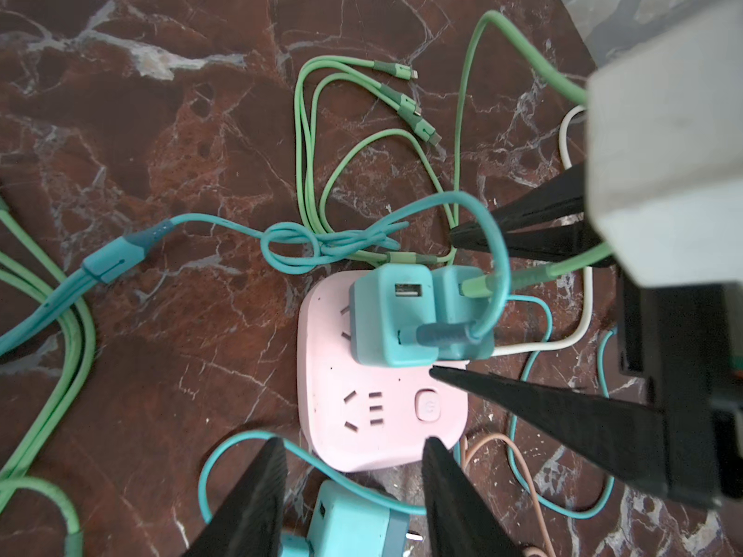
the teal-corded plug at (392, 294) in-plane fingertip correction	17 millimetres to the right / 24 millimetres up
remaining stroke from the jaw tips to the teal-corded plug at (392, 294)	50 millimetres
